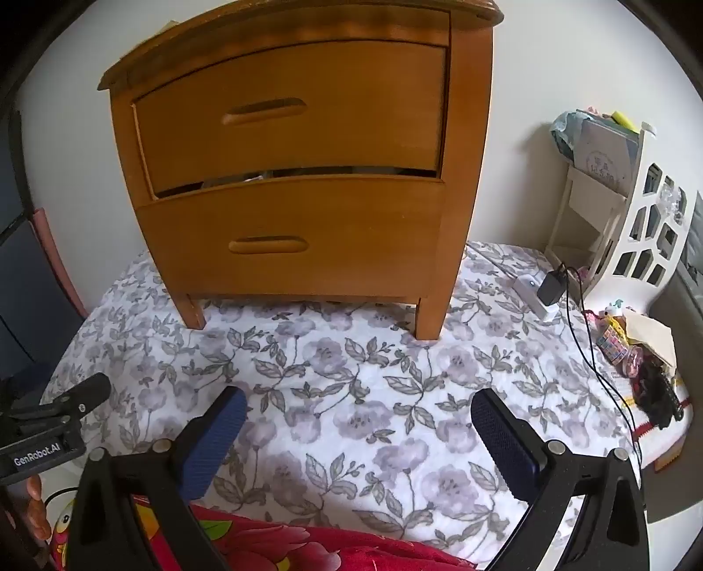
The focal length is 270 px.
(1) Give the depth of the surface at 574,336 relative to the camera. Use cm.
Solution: I'd say 42.7 centimetres.
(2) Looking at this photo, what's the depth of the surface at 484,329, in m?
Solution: Close to 0.453 metres.
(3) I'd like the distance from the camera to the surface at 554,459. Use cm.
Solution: 5.5 centimetres, roughly.
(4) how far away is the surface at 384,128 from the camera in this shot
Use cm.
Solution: Its depth is about 23.3 centimetres.
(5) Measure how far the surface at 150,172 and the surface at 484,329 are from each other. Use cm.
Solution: Around 60.0 centimetres, point to point.
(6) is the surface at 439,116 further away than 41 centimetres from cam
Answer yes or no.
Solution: no
